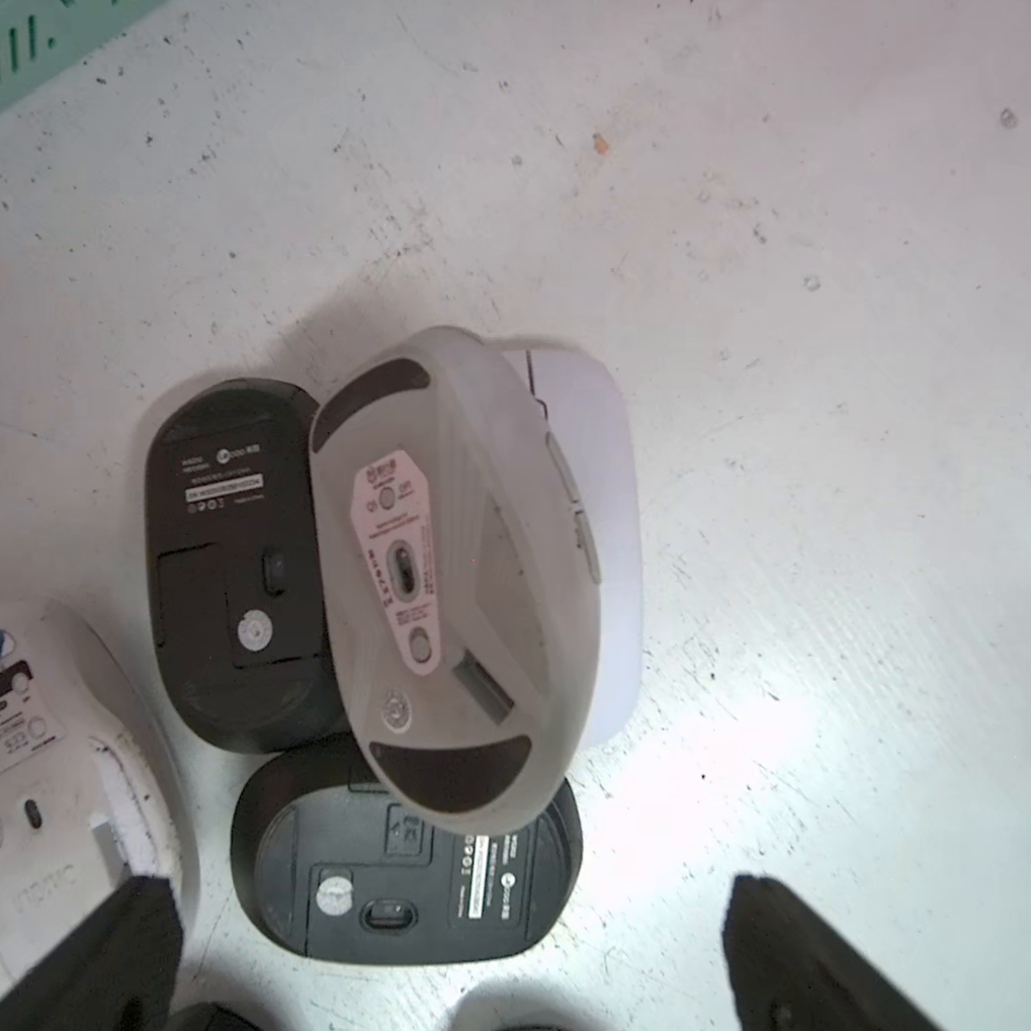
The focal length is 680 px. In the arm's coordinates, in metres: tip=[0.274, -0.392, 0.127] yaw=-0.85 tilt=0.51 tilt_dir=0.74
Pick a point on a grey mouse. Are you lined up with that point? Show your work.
Grey mouse: pixel (459, 577)
Going straight down, the gripper lands at: (449, 797)
Gap right in the image ~ 0.003 m
Gap up in the image ~ 0.044 m
Image right, in the arm's axes = (cos(yaw), sin(yaw)) = (cos(-0.85), sin(-0.85)) = (0.660, -0.751)
Image up, in the arm's axes = (-sin(yaw), cos(yaw)) = (0.751, 0.660)
Move = gap right * image right + gap up * image up = 0.003 * (0.660, -0.751) + 0.044 * (0.751, 0.660) = (0.035, 0.027) m
Goal = tip + move = (0.274, -0.392) + (0.035, 0.027) = (0.309, -0.365) m
Length of the move = sqrt(0.035**2 + 0.027**2) = 0.044 m
Lined up (within 0.02 m)? 0.044 >= 0.02, so no
